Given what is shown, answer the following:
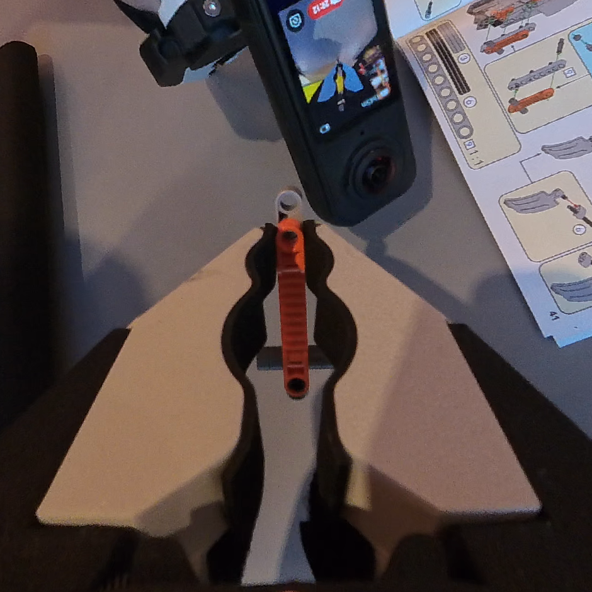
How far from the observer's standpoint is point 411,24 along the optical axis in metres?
0.275

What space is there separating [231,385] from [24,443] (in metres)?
0.031

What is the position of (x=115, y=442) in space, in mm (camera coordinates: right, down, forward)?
(-26, 21, 75)

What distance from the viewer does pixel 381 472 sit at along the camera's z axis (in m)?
0.070

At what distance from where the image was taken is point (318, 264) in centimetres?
11.9

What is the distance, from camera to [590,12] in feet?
0.784

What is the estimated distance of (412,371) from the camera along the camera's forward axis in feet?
0.281

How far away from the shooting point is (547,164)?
230mm

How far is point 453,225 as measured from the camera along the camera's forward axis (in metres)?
0.238

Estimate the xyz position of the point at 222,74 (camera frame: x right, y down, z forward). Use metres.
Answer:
(-0.048, -0.142, 0.318)

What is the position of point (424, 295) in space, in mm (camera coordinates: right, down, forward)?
(59, -1, 232)

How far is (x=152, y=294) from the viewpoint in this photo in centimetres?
28.3

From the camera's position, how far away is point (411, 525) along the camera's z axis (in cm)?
6.7
